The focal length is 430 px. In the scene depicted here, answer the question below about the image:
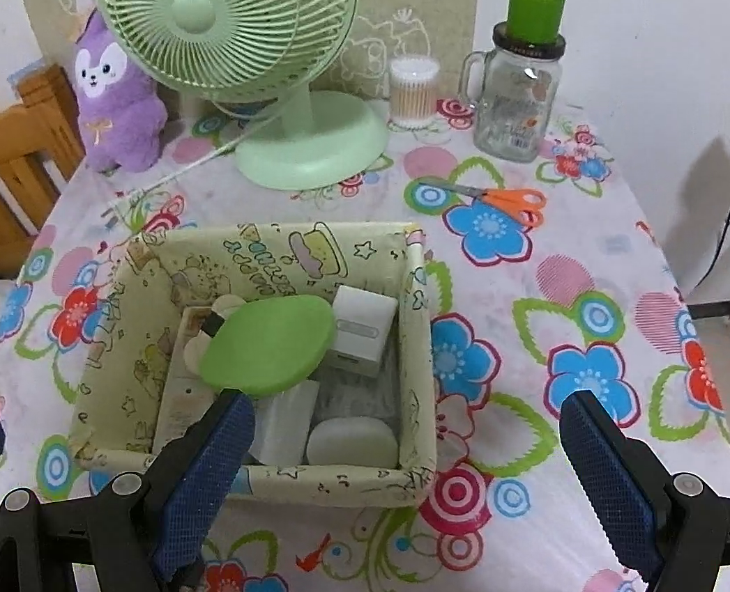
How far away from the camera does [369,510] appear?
0.255 metres

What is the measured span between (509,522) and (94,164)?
59.3 cm

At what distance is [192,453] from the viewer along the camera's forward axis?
86 millimetres

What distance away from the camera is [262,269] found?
0.942 feet

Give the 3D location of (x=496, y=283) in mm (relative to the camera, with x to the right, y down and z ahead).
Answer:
(109, -10, 345)

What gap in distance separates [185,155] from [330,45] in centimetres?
27.9

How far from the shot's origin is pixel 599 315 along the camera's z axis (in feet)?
1.050

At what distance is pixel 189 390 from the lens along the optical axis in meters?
0.280

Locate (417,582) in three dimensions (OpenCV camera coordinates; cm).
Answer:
(2.8, 18.0, 22.5)

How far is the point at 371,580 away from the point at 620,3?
2.130 feet

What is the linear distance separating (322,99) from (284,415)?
386 millimetres

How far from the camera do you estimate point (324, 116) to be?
0.453 m

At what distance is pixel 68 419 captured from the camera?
29.6 centimetres

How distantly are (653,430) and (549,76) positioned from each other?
326 millimetres

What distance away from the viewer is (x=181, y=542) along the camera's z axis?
72 millimetres

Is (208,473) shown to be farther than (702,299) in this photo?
No

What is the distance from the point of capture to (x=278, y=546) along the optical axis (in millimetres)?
243

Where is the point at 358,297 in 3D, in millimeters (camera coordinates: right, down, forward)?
(-4, 1, 270)

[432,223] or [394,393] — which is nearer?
[394,393]

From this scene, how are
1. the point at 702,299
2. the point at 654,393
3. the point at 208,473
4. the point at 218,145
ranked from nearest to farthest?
the point at 208,473, the point at 654,393, the point at 218,145, the point at 702,299

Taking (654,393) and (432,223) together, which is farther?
(432,223)

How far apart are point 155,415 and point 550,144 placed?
48.4 cm

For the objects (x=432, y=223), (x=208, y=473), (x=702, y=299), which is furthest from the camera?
(x=702, y=299)
